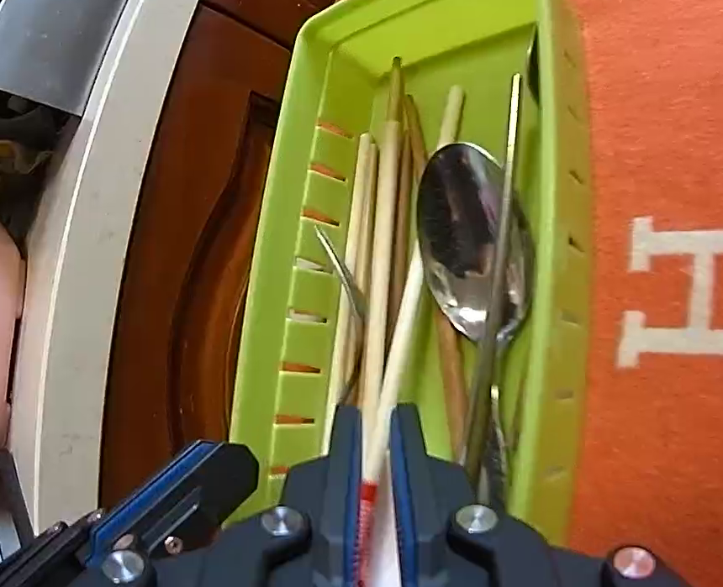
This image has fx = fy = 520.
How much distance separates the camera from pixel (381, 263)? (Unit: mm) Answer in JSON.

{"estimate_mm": 186}

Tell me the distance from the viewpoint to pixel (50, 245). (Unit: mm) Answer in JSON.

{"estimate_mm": 274}

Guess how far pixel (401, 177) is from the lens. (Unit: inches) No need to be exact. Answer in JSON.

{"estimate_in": 8}

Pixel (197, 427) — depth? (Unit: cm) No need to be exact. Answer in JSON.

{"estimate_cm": 32}

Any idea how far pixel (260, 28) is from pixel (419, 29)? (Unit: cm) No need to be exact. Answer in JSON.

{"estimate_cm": 21}

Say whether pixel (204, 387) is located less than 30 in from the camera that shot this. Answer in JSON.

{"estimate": true}

